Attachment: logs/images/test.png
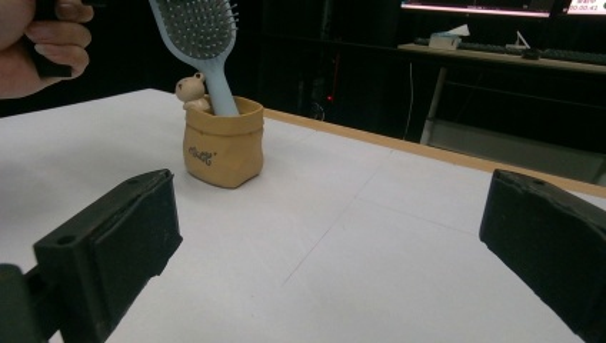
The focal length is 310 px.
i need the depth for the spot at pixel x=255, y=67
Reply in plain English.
The distance from the camera to the spot at pixel x=255, y=67 comes out to 1.6 meters.

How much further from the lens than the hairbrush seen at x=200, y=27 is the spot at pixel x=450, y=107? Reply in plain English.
The spot at pixel x=450, y=107 is farther from the camera than the hairbrush seen at x=200, y=27 by 1.3 meters.

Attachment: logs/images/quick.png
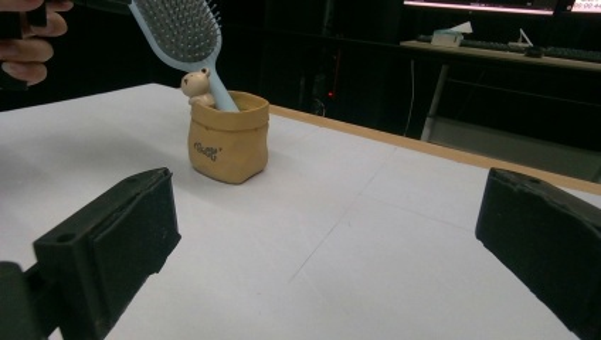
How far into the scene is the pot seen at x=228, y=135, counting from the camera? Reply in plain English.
The camera sees the pot seen at x=228, y=135 at a depth of 0.3 meters.

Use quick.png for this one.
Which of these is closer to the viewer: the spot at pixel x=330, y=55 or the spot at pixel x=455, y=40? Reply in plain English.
The spot at pixel x=330, y=55 and the spot at pixel x=455, y=40 differ in depth, and the closer of them is the spot at pixel x=455, y=40.

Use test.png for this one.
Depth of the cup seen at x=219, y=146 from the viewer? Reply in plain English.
The range from the camera to the cup seen at x=219, y=146 is 0.3 meters.

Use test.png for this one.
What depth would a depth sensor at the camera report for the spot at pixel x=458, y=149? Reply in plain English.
The spot at pixel x=458, y=149 has a depth from the camera of 1.6 meters.

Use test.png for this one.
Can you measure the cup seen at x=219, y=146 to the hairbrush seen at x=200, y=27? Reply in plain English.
The 3D distance between the cup seen at x=219, y=146 and the hairbrush seen at x=200, y=27 comes to 0.1 meters.

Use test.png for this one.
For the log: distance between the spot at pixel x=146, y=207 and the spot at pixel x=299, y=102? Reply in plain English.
The estimated distance from the spot at pixel x=299, y=102 to the spot at pixel x=146, y=207 is 1.9 meters.

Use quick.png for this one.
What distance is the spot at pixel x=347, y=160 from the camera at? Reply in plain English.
The spot at pixel x=347, y=160 sits 0.4 meters from the camera.

